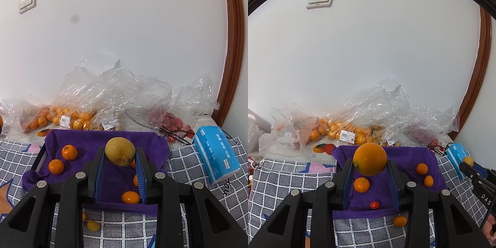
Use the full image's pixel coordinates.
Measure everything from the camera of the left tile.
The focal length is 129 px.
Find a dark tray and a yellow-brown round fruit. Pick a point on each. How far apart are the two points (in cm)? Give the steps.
Dark tray: pixel (39, 161), depth ≈ 29.7 cm
Yellow-brown round fruit: pixel (120, 152), depth ≈ 10.6 cm
Difference across the image ≈ 24.5 cm
Depth difference = 29.7 - 10.6 = 19.1 cm
Distance = √(difference across the image² + depth difference²) = √(24.5² + 19.1²) = 31.1 cm
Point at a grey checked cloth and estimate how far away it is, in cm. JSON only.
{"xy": [197, 164], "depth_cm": 27.6}
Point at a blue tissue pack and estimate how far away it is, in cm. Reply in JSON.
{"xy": [217, 154], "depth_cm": 23.6}
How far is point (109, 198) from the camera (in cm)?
24.0
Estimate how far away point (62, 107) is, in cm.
42.8
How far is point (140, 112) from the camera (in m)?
0.343
